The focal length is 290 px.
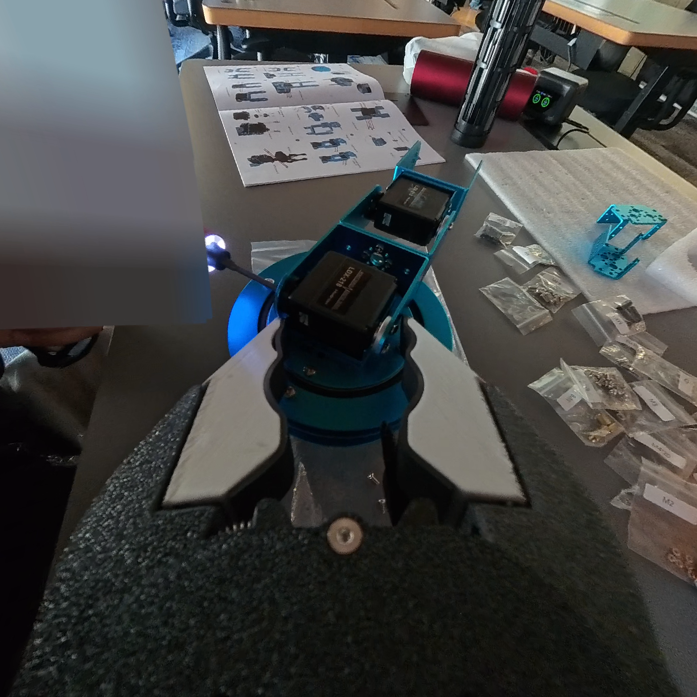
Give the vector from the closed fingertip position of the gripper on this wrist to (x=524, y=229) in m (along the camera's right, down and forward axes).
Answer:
(0.210, -0.127, 0.196)

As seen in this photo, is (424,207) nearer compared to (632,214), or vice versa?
(424,207)

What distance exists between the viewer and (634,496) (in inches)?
7.52

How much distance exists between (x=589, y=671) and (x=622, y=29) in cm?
176.9

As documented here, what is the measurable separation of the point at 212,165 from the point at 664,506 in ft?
1.752

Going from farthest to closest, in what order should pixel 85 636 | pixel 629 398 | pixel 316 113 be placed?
pixel 316 113, pixel 629 398, pixel 85 636

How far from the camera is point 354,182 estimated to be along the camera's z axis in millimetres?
376

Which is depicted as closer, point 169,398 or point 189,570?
point 189,570

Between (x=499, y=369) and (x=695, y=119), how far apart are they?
4.752 meters

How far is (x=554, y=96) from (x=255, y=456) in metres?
0.724

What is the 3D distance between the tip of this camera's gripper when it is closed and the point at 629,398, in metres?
0.241

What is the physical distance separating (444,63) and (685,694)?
0.743 metres

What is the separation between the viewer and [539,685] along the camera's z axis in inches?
1.45

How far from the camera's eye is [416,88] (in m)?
0.525

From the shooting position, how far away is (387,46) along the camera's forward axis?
3.040 feet

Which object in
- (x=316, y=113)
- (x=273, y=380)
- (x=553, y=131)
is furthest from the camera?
(x=553, y=131)

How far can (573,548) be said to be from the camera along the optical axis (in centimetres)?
5.3

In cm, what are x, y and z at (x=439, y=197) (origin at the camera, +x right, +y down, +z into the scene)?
(6.2, -10.2, 19.8)

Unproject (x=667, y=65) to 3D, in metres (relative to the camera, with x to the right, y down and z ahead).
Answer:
(1.250, -1.108, 1.145)

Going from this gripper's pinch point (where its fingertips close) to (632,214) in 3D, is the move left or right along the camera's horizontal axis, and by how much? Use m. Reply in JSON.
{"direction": "right", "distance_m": 0.320}

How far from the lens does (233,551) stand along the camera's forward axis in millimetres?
49

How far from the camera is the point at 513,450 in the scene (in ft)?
0.232

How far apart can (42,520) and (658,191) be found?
0.790 meters

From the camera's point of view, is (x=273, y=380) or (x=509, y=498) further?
(x=273, y=380)

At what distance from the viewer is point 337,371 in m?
0.140

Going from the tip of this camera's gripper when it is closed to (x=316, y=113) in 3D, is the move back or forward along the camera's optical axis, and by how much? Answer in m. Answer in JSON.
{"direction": "forward", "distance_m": 0.311}

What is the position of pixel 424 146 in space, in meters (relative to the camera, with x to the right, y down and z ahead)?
(0.116, -0.307, 0.443)
